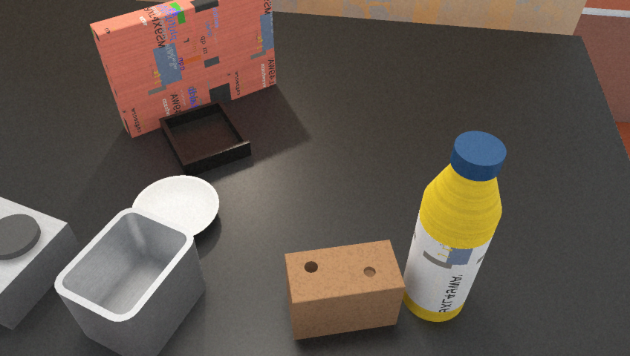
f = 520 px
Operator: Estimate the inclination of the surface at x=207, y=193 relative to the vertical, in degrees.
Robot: 42
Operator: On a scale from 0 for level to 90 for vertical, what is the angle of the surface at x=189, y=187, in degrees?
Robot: 42
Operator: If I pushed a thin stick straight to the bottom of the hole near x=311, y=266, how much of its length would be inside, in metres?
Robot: 0.012
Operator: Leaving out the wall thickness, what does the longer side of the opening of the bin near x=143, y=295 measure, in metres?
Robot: 0.074
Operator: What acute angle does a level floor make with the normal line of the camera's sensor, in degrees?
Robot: 47
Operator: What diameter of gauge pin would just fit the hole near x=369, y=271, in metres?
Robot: 0.009
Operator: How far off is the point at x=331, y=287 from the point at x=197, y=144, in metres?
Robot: 0.245
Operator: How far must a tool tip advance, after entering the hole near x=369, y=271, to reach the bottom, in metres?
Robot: 0.004
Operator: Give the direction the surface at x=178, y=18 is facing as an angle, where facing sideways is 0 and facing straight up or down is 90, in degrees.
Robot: 0
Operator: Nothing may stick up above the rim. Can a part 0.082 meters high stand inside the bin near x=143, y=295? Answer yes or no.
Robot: no
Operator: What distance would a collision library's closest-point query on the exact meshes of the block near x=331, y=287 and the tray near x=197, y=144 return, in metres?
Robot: 0.161
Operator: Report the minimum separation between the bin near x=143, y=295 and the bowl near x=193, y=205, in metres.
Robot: 0.005
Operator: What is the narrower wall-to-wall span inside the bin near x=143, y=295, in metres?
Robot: 0.058
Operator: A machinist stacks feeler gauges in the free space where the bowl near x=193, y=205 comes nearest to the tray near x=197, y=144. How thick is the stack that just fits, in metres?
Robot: 0.010
